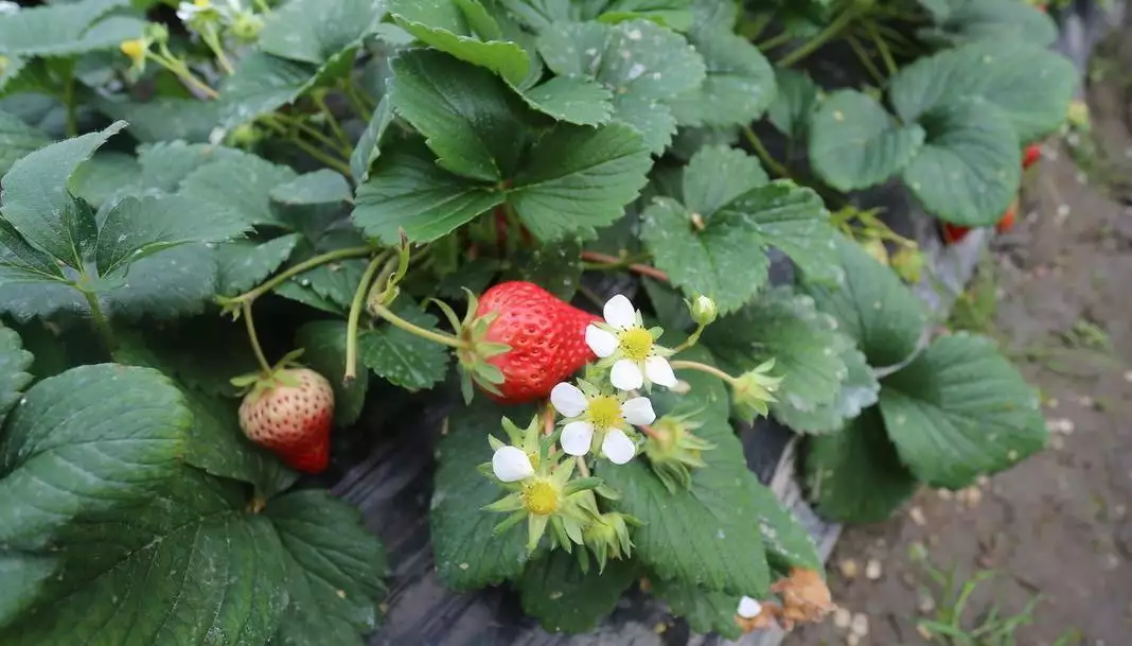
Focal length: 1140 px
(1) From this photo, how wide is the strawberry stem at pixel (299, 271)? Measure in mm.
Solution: Approximately 3 millimeters.
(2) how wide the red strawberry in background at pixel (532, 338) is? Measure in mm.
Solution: Approximately 31 millimeters.
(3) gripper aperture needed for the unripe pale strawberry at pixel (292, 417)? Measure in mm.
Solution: Approximately 27 millimeters.
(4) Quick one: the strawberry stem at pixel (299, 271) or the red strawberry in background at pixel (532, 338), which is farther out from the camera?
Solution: The strawberry stem.
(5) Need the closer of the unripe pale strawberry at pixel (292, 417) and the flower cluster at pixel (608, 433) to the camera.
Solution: The flower cluster.
